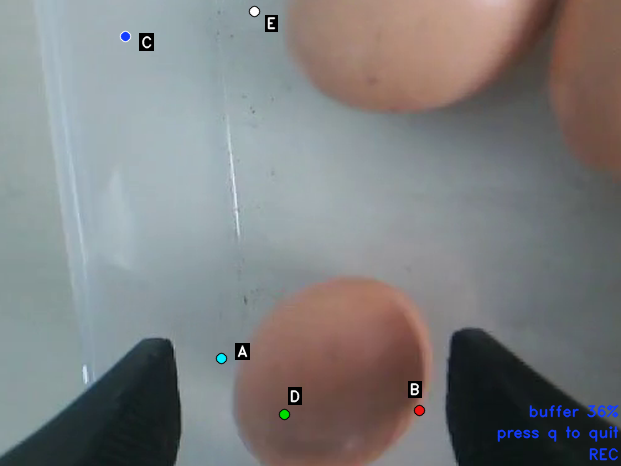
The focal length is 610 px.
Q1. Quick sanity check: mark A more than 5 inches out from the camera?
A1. yes

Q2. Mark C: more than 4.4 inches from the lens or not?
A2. yes

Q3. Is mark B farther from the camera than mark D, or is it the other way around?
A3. mark B

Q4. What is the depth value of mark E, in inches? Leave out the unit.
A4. 6.9

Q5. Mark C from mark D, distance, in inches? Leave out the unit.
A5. 5.3

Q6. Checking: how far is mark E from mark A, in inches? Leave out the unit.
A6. 4.4

